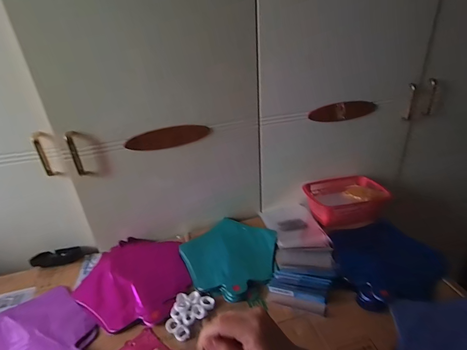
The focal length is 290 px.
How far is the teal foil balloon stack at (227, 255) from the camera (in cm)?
70.8
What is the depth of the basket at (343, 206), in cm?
83.2
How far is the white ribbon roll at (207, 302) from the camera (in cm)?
59.2
